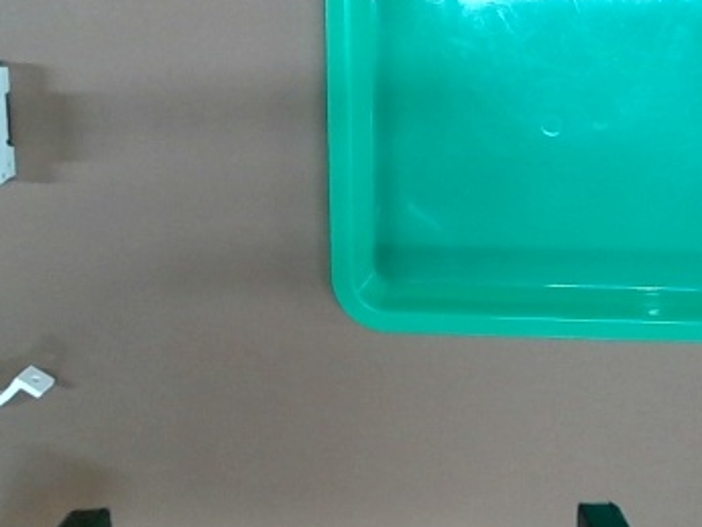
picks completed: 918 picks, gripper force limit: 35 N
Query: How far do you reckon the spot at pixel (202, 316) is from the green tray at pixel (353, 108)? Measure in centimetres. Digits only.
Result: 18.4
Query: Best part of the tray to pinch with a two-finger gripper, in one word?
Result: Rim
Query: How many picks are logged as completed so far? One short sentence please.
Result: 918 picks have been completed.
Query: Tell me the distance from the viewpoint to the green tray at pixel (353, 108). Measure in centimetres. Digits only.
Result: 47.2
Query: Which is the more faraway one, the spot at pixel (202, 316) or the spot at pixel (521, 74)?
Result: spot at pixel (202, 316)
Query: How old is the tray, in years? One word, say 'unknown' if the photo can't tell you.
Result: Unknown
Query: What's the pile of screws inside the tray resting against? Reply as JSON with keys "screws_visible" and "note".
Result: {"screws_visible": false, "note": "No screws are in view; the visible part of the tray is empty."}
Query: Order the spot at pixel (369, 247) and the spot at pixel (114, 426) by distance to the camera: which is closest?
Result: spot at pixel (369, 247)
